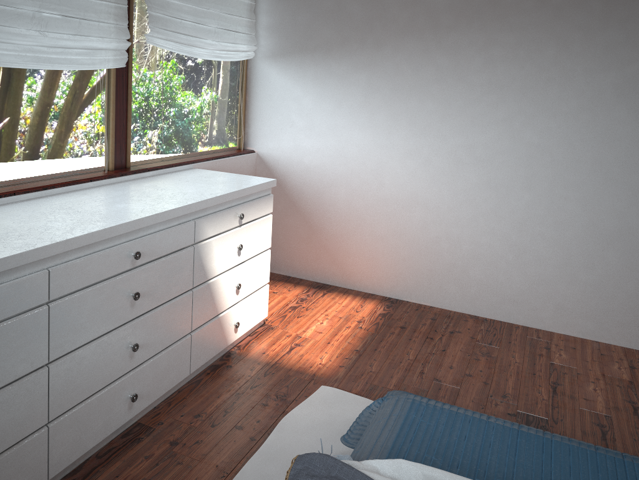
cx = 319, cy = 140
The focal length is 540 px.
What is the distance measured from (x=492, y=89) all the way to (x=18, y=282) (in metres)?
2.77

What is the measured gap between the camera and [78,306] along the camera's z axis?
6.21 feet

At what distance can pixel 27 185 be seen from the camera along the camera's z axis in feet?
8.01

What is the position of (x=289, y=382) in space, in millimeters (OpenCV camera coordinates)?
(-144, 1171, 2641)

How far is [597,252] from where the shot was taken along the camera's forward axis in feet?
10.7

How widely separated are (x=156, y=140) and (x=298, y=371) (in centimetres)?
154

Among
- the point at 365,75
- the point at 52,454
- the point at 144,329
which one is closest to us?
the point at 52,454

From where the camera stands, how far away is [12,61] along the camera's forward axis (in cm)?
227

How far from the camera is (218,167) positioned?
12.0ft

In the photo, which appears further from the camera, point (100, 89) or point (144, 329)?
point (100, 89)

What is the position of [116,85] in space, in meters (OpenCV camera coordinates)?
(-1.09, -0.30, 2.92)

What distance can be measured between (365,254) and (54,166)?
213cm

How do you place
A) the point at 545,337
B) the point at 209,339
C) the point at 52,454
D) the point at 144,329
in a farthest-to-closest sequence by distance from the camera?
the point at 545,337 → the point at 209,339 → the point at 144,329 → the point at 52,454

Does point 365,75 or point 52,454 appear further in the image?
point 365,75

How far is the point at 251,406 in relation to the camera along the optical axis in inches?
95.7

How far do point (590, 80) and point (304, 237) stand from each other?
217 cm

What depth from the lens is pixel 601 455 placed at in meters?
1.76

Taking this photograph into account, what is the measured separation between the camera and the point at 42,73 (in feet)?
8.22

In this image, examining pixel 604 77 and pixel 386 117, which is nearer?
pixel 604 77

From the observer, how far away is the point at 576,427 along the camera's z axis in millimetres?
2412

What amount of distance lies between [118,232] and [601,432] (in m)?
2.22

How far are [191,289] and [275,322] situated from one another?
0.93 metres

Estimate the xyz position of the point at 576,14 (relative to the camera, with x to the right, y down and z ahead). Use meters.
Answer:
(1.51, -0.75, 3.20)
